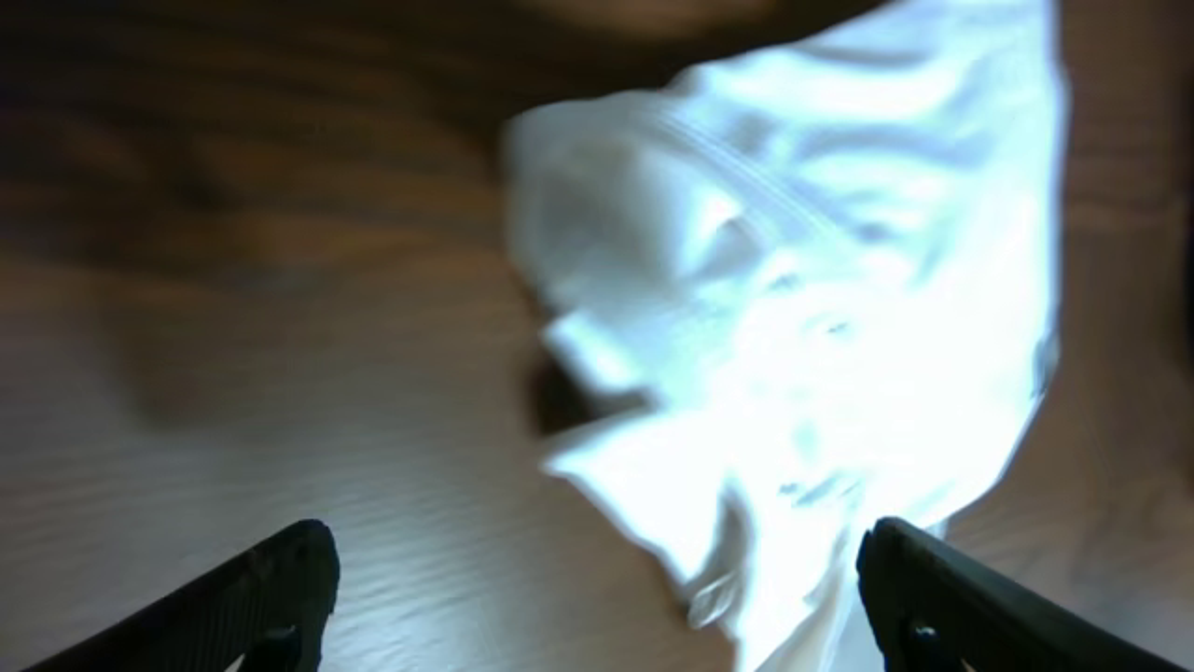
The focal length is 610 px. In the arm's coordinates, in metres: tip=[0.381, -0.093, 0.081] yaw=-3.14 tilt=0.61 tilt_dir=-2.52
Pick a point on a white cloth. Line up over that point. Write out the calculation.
White cloth: pixel (786, 213)
Going straight down, the gripper lands at: (440, 418)
Error right in the picture ≈ 0.074 m
Error up in the picture ≈ 0.058 m
Picture right, in the arm's axes = (cos(yaw), sin(yaw)) = (cos(-3.14), sin(-3.14)) = (-1.000, -0.002)
Picture up, in the arm's axes = (-sin(yaw), cos(yaw)) = (0.002, -1.000)
Move = error right * picture right + error up * picture up = 0.074 * (-1.000, -0.002) + 0.058 * (0.002, -1.000) = (-0.074, -0.058) m
New position = tip + move = (0.381, -0.093) + (-0.074, -0.058) = (0.307, -0.151) m
Length of the move = sqrt((-0.074)^2 + (-0.058)^2) = 0.094 m
Already lined up (within 0.02 m)? 0.094 >= 0.02, so no
